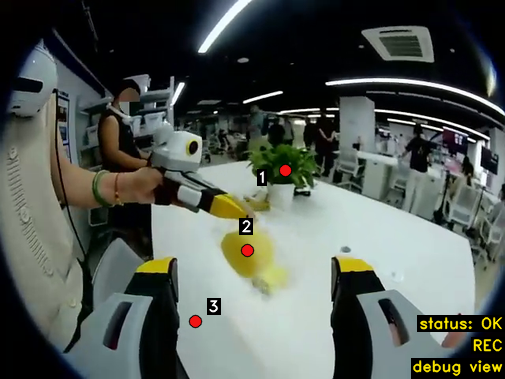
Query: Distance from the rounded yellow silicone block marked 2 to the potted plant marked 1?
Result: 0.60m
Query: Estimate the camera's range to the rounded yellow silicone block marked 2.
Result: 0.21m
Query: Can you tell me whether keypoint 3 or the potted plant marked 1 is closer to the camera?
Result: keypoint 3
